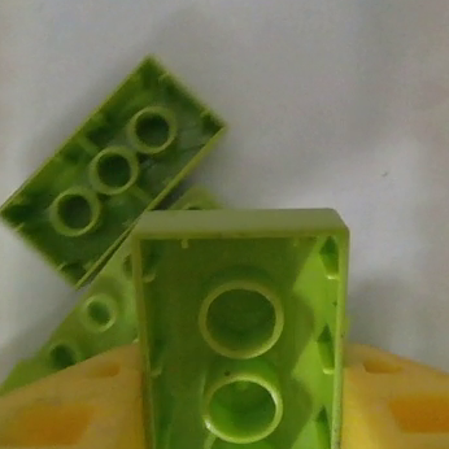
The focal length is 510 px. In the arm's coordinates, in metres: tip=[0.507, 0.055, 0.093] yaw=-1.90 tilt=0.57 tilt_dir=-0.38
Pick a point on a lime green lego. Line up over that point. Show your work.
Lime green lego: at (243, 321)
Going straight down, the gripper lands at: (241, 370)
Offset right in the picture ~ 0.000 m
Offset up in the picture ~ 0.010 m
Picture right, in the arm's axes = (cos(yaw), sin(yaw)) = (cos(-1.90), sin(-1.90)) = (-0.323, -0.946)
Picture up, in the arm's axes = (-sin(yaw), cos(yaw)) = (0.946, -0.323)
Move = offset right * picture right + offset up * picture up = 0.000 * (-0.323, -0.946) + 0.010 * (0.946, -0.323) = (0.009, -0.003) m
New position = tip + move = (0.507, 0.055) + (0.009, -0.003) = (0.516, 0.052) m
Distance to move = sqrt(0.009**2 + (-0.003)**2) = 0.009 m
Lined up before moving (within 0.02 m)? 0.009 < 0.02, so yes
